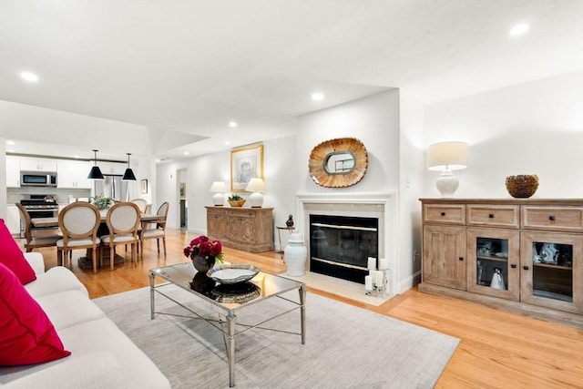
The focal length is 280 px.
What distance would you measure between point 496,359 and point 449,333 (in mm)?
368

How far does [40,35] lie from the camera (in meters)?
2.14

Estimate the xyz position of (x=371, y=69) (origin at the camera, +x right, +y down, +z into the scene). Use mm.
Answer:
(775, -1213, 2756)

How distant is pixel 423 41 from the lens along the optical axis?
2.25 metres

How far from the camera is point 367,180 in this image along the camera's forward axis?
3.51 metres

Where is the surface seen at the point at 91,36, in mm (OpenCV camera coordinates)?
(-1528, -1204, 2166)

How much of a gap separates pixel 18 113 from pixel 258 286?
6.15 meters

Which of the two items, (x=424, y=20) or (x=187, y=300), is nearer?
(x=424, y=20)

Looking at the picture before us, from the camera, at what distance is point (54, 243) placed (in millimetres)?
4176

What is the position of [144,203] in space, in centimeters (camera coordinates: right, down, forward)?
(-356, 22, 685)

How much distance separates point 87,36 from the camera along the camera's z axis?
2.17 metres

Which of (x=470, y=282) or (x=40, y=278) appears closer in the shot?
(x=40, y=278)

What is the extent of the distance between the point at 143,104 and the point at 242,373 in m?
3.49

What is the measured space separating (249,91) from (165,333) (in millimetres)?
2603

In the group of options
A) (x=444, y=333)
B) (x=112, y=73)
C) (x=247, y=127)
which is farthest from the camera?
(x=247, y=127)

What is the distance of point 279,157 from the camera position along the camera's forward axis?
5.88 metres

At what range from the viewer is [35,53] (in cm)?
241

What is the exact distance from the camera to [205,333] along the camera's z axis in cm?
226

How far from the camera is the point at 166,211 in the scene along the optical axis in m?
5.45

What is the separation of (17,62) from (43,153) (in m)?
7.05

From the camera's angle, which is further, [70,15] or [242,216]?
[242,216]

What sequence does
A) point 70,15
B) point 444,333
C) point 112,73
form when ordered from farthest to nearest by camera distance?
point 112,73, point 444,333, point 70,15

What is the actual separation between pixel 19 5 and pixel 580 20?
3.75 m
